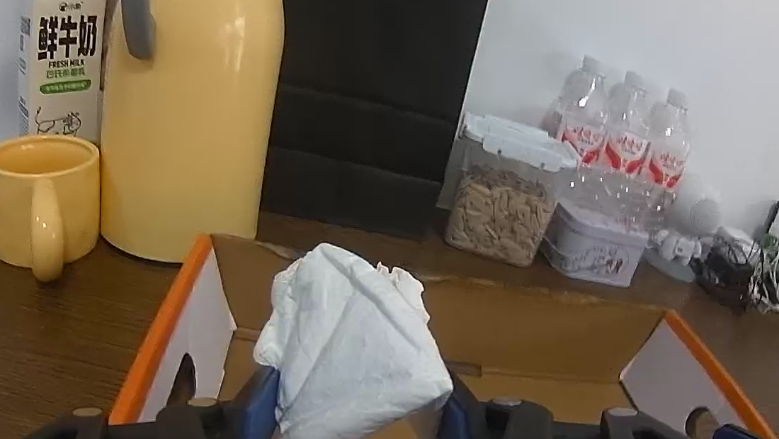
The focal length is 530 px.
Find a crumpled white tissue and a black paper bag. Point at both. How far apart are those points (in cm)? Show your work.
Crumpled white tissue: at (353, 363), depth ≈ 13.3 cm
Black paper bag: at (374, 58), depth ≈ 47.1 cm
Difference across the image ≈ 20.8 cm
Depth difference = 47.1 - 13.3 = 33.8 cm
Distance = sqrt(difference across the image^2 + depth difference^2) = sqrt(20.8^2 + 33.8^2) = 39.7 cm
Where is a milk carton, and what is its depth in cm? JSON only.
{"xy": [59, 47], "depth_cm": 39.7}
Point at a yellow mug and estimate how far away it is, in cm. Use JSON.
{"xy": [37, 201], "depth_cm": 30.2}
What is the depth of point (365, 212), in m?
0.528
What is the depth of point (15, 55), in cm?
56.0
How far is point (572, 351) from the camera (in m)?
0.352
